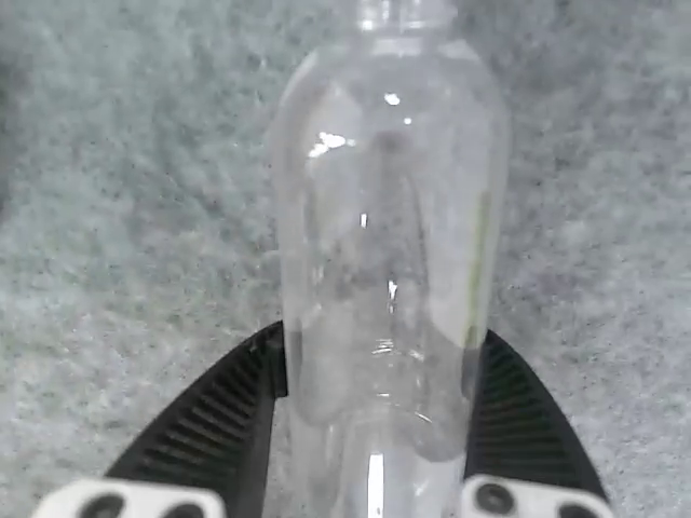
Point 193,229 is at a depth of 14.1 cm.
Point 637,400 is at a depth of 16.4 cm.
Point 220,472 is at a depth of 8.3 cm.
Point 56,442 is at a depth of 16.4 cm.
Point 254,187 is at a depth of 13.7 cm.
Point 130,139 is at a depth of 13.3 cm.
